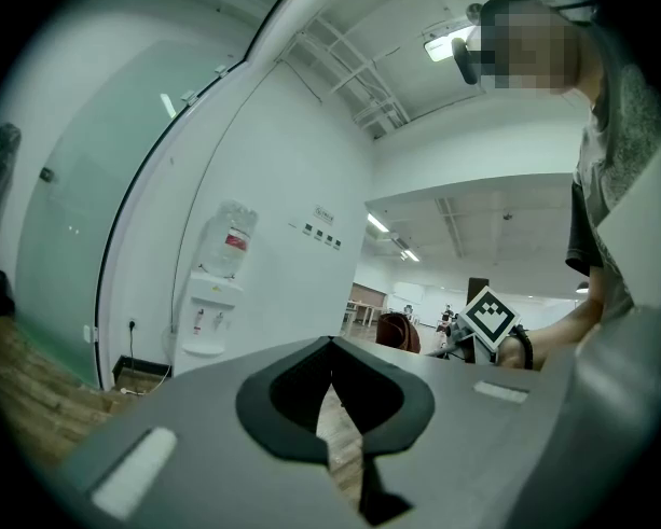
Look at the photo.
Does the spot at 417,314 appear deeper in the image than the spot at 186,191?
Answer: Yes
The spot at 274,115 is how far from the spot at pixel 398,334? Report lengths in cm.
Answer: ~178.1 cm
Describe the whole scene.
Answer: A wide-angle view shows a bright indoor space with white walls, a glass door and a water dispenser on the left. Black gripper jaws fill the lower middle, and a person with a blurred face stands on the right near a black and white square marker. Tables and ceiling lights can be seen in the room beyond.
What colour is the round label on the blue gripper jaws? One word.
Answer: Black (the jaws are black, and no round label is visible)
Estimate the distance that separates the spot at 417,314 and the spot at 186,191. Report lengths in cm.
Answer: ~619.7 cm
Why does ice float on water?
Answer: Ice floats because it is less dense than liquid water.
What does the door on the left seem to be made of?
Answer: Frosted or tinted glass
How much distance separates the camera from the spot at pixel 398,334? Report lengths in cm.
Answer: ~19.7 cm
